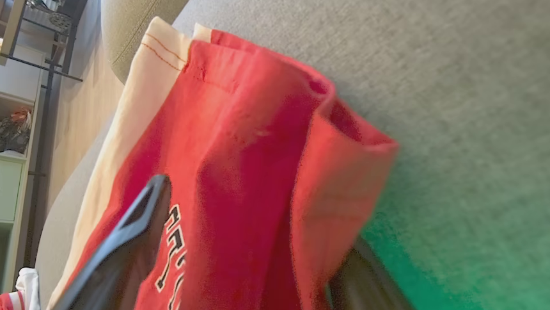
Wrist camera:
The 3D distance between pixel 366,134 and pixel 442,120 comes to 1.8 centimetres.
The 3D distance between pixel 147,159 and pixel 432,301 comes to 10.9 centimetres.
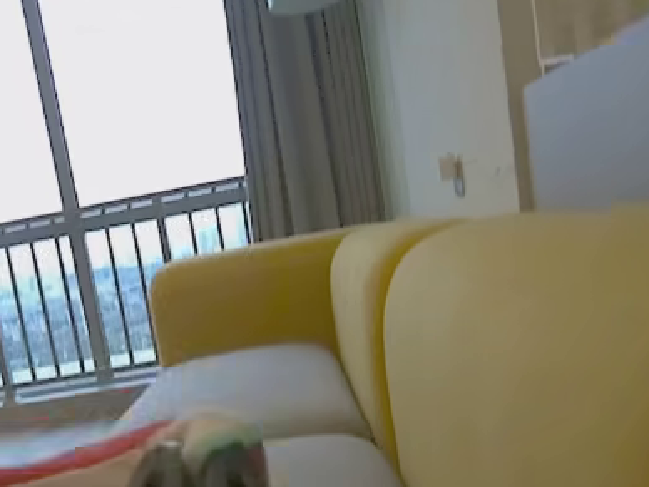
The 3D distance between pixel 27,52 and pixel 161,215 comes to 83.1 centimetres.
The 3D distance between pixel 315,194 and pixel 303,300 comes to 89.7 centimetres.
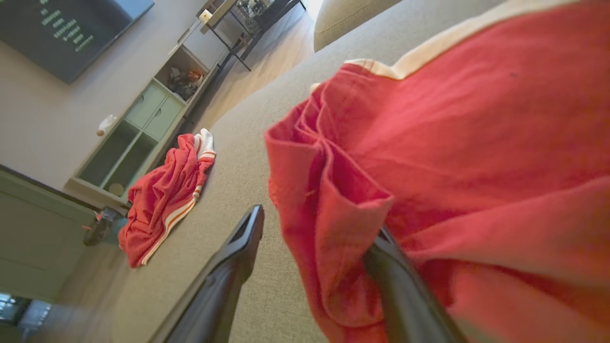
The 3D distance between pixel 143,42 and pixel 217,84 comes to 70.2 centimetres.
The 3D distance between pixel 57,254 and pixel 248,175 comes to 267.2 centimetres.
